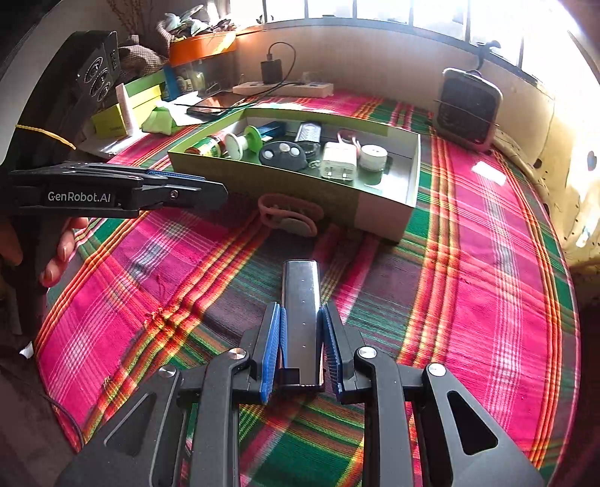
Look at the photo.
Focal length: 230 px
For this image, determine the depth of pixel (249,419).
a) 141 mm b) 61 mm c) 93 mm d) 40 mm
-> c) 93 mm
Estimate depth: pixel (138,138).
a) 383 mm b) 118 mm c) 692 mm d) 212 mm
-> a) 383 mm
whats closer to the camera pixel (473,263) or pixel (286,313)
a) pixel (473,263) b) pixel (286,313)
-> b) pixel (286,313)
